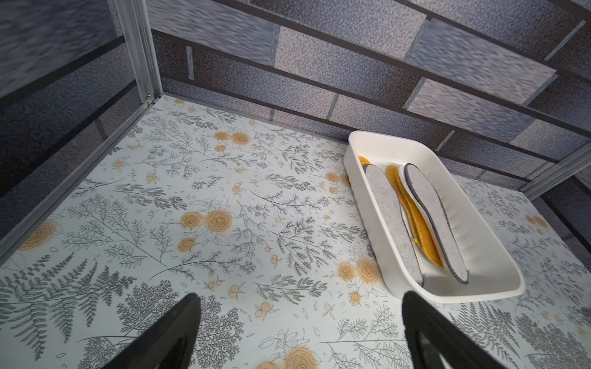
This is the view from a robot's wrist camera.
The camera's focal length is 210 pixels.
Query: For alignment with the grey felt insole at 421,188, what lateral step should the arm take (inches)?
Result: 11 right
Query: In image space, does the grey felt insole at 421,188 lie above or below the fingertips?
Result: above
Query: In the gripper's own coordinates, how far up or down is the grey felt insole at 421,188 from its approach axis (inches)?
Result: 5 down
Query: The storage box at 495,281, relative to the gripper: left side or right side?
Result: right
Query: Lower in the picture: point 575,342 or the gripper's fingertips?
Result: point 575,342
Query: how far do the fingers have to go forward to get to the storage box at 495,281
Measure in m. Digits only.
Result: 0.18
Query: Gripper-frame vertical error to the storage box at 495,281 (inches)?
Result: 8 down
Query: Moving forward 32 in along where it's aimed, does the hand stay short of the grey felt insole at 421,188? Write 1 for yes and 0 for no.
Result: 0
